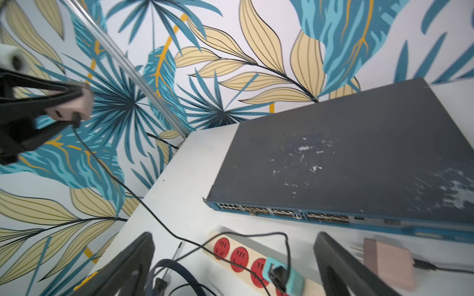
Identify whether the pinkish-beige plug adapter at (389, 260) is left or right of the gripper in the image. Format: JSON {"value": "right"}
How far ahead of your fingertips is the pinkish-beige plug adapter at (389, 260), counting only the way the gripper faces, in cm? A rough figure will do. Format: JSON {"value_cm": 6}
